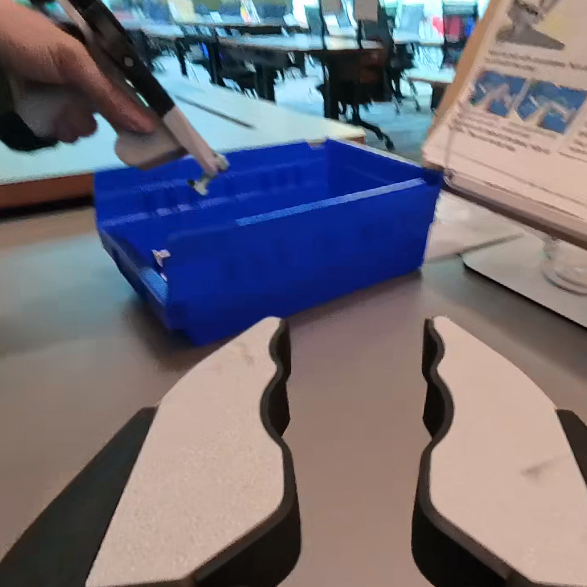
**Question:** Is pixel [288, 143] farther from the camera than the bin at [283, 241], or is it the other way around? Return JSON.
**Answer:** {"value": "pixel [288, 143]"}

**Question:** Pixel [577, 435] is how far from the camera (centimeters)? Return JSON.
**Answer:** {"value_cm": 7.7}

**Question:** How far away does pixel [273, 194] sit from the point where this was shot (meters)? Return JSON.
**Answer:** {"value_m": 0.591}

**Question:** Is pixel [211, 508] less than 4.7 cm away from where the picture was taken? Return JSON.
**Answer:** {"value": false}

